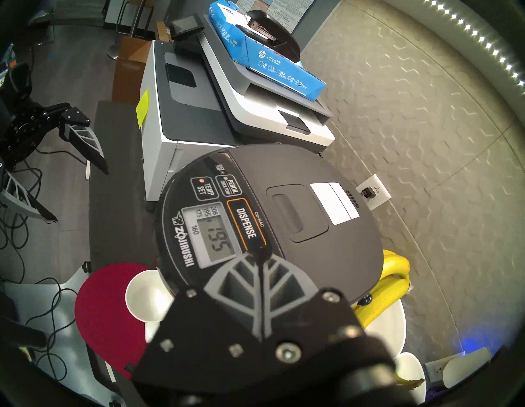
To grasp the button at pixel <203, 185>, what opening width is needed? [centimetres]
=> ~1.7 cm.
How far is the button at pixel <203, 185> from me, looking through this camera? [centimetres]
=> ~15.7 cm.
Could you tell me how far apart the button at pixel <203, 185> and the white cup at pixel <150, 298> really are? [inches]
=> ~9.9 in.
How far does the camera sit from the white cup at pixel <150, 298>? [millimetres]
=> ~291 mm.
